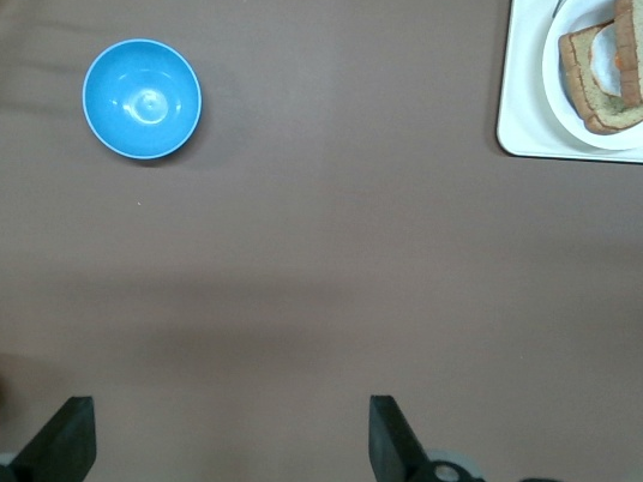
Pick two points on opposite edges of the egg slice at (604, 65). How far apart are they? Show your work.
True size ≈ 8.0 cm
Edge pixels: (601, 29), (607, 93)
Size in the image = √((607 - 601)² + (93 - 29)²) = 64 px
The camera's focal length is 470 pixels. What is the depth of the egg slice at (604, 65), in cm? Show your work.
Distance = focal length × true size / size in the image = 470 × 8.0 / 64 = 58.8 cm
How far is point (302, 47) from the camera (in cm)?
59.3
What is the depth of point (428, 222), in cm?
63.6
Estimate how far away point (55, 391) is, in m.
0.632
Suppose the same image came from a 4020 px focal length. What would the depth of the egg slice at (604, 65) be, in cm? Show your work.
Distance = focal length × true size / size in the image = 4020 × 8.0 / 64 = 502.5 cm
